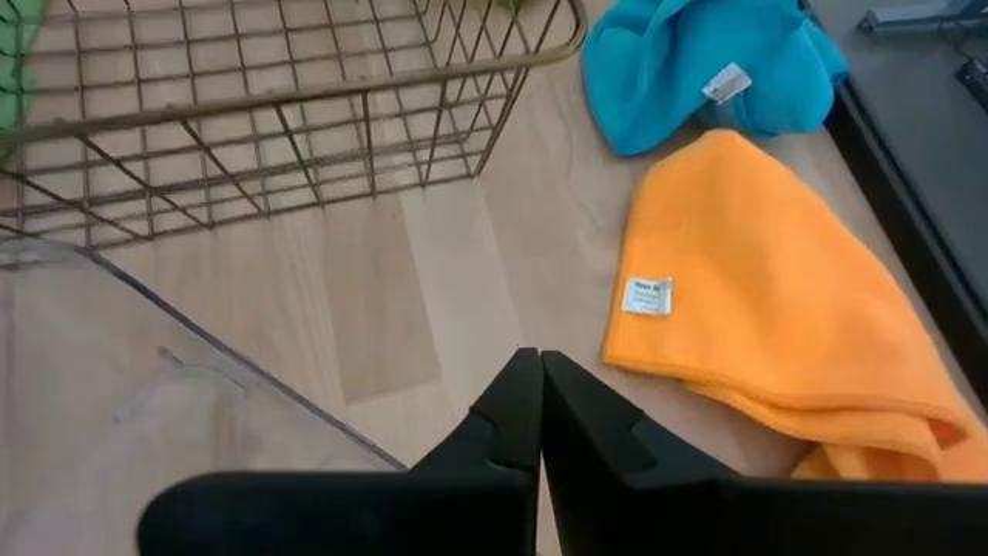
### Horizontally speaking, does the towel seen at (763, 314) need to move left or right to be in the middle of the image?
left

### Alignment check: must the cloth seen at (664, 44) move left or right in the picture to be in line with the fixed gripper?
left

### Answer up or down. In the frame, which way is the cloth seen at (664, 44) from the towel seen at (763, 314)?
up

